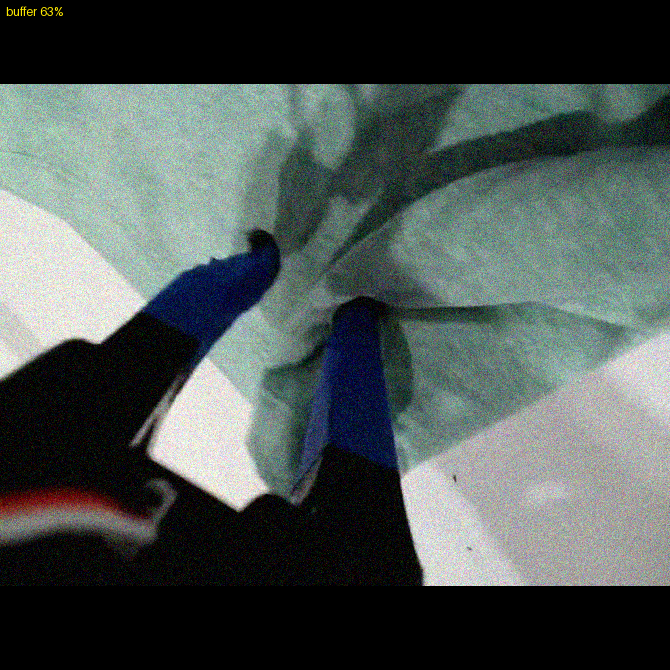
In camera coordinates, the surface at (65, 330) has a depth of 25 centimeters.
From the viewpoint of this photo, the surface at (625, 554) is 15 centimeters away.
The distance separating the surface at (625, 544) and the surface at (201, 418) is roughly 17 centimeters.
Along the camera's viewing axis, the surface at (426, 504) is 18 centimeters out.
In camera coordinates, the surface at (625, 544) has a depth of 15 centimeters.
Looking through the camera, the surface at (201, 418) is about 23 centimeters away.
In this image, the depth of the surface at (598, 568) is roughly 16 centimeters.
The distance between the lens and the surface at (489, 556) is 18 centimeters.
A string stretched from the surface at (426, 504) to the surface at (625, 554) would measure 6 centimeters.
